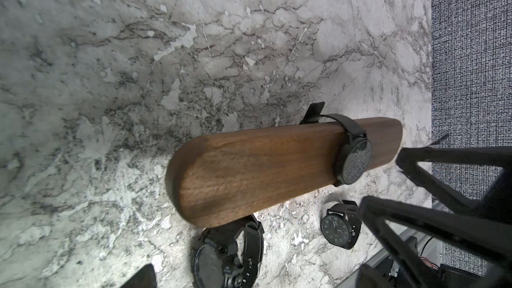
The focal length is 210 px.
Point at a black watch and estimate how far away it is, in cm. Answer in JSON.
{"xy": [225, 279], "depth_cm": 16.0}
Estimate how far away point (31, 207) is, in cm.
13.2
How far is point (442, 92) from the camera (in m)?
0.55
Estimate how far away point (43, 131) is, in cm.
13.4
